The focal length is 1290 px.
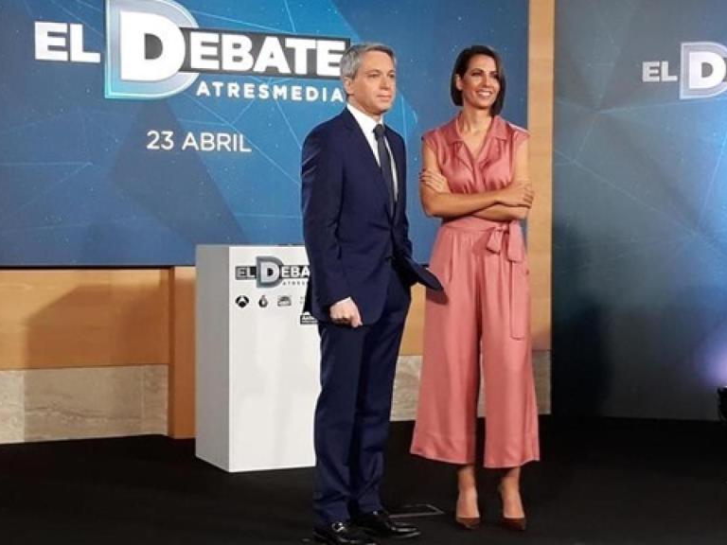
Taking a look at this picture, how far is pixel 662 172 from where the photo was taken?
281 inches

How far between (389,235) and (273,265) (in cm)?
160

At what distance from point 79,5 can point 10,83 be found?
0.52 metres

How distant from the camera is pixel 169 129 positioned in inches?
257

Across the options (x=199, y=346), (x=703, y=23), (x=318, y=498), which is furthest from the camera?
(x=703, y=23)

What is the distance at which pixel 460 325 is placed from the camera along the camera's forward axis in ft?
14.1

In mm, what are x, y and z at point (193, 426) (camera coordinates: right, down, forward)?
(-868, 785, 6589)

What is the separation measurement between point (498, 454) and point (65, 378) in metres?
2.86

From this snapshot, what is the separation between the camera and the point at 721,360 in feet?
23.3

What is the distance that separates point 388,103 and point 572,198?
3.31 meters

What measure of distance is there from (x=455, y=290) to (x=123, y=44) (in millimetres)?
2851

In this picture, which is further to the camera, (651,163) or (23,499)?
(651,163)

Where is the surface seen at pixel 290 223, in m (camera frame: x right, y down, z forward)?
(-0.38, -0.26, 6.75)

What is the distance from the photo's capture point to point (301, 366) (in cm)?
571

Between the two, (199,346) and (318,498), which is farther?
(199,346)

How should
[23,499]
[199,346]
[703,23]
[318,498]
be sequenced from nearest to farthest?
[318,498], [23,499], [199,346], [703,23]

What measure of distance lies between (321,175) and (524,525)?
1421 mm

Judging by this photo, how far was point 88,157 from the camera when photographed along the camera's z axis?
249 inches

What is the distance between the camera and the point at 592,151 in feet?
23.7

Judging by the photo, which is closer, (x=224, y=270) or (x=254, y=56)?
(x=224, y=270)

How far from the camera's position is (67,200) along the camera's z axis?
6300 millimetres

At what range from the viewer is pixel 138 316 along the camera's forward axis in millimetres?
6559

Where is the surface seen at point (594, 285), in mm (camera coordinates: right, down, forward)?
(1299, 72, 7252)
